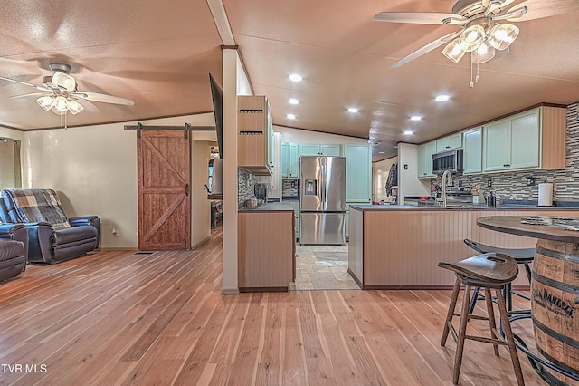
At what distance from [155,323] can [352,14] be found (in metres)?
2.96

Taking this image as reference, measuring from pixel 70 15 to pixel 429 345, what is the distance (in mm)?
3686

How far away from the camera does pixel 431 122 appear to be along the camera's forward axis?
489 centimetres

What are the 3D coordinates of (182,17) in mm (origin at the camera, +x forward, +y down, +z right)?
(2400, -1472, -902)

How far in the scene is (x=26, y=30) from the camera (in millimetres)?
2393

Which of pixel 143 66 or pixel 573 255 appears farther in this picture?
pixel 143 66

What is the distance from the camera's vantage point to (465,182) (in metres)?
5.32

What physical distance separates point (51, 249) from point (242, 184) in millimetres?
3102

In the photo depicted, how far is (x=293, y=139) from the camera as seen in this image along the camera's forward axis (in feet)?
21.4

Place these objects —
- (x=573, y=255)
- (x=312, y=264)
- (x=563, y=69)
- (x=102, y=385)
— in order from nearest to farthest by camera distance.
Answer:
(x=573, y=255), (x=102, y=385), (x=563, y=69), (x=312, y=264)

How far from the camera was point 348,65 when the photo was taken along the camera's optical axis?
3.13m

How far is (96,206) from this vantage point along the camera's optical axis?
17.2 ft

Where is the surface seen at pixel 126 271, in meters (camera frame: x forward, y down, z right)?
(3.90, 1.07, -2.23)

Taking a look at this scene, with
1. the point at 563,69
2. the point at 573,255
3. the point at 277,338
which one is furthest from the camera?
the point at 563,69

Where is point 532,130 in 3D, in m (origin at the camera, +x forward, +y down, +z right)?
(3.66, -0.79, 3.12)

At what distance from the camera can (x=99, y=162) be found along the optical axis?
5.23 meters

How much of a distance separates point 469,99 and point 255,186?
10.8 ft

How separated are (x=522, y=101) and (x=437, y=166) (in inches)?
85.6

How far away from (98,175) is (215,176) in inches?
134

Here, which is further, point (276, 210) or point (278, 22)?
point (276, 210)

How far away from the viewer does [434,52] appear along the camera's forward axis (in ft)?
8.63

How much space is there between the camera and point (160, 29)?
2.53m

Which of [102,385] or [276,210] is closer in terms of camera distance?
[102,385]
